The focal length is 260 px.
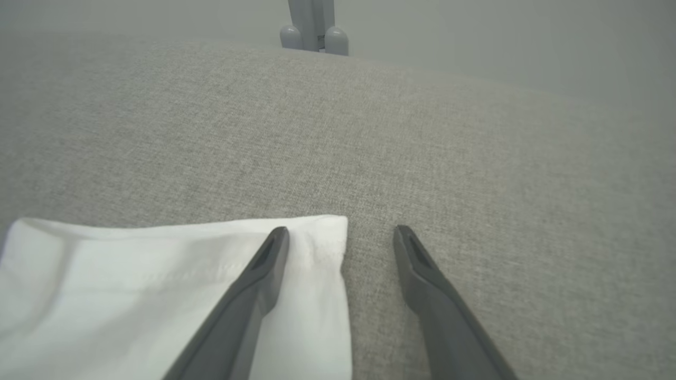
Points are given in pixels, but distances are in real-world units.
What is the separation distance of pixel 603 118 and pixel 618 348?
135 mm

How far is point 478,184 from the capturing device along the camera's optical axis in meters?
0.12

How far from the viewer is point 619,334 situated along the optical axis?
0.272 feet

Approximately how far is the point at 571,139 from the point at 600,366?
116 millimetres

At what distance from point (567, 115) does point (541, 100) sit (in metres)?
0.02

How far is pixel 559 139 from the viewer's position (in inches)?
5.50

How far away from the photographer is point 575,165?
5.11 inches

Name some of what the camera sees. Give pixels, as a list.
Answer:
- grey stand (314, 26)

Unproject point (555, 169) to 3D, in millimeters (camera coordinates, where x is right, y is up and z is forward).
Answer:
(110, 20, 130)

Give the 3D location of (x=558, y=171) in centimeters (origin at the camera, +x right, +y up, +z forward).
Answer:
(11.1, 1.9, 12.9)

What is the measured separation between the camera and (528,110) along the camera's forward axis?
0.15 m

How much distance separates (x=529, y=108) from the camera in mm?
151

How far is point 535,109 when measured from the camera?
0.15m

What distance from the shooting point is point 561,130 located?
143mm
